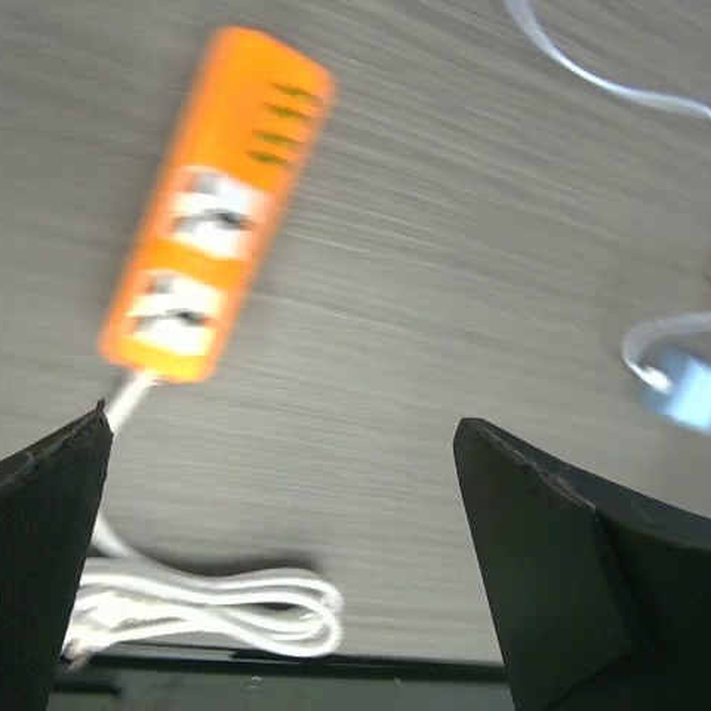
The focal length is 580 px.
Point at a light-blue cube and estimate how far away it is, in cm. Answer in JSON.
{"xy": [699, 400], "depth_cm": 37.5}
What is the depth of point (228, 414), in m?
0.325
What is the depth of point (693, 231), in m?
0.369
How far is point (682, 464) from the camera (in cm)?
42.3
